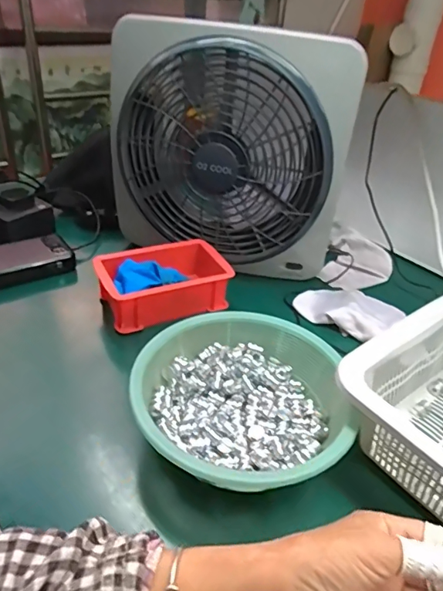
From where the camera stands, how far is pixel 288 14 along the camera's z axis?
216.0cm

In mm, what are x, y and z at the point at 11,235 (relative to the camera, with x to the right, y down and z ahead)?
(-308, -88, 683)

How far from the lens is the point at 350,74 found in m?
0.502

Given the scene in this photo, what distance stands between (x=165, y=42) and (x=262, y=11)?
5.996 feet

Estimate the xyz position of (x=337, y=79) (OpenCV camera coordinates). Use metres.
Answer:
(0.127, -0.235, 0.506)

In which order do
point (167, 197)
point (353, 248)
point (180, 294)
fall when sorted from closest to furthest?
point (180, 294) < point (167, 197) < point (353, 248)

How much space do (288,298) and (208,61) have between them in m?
0.302

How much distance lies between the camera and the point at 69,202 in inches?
29.63

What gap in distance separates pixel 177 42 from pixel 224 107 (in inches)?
3.49

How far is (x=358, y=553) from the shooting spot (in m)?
0.242

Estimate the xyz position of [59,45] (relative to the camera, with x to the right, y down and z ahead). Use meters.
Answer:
(-0.556, -0.861, 1.597)

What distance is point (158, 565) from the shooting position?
25.8 cm

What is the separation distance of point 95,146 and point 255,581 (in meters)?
0.695

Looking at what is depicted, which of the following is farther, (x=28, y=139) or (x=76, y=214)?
(x=28, y=139)

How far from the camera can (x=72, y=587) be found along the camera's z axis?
0.247 meters

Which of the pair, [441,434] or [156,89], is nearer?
[441,434]

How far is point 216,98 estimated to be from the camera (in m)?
0.564

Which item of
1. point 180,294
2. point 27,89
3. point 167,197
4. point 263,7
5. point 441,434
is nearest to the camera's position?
point 441,434

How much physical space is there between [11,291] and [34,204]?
0.156 m

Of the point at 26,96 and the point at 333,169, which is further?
the point at 26,96

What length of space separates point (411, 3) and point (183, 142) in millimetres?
2242

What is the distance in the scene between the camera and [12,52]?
150.3cm

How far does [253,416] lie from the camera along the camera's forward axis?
0.425 meters
